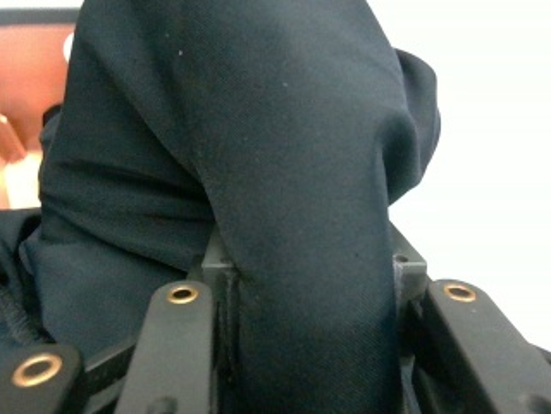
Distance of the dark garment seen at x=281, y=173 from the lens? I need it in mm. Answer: 77 millimeters, roughly.
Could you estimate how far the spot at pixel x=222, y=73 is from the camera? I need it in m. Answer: Looks like 0.080 meters.
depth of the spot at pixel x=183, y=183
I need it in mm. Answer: About 110 millimeters.
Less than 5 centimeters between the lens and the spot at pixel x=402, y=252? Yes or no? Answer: No
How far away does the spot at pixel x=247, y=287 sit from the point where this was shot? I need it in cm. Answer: Depth: 7.9 centimeters.
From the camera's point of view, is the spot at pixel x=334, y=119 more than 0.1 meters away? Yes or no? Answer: No
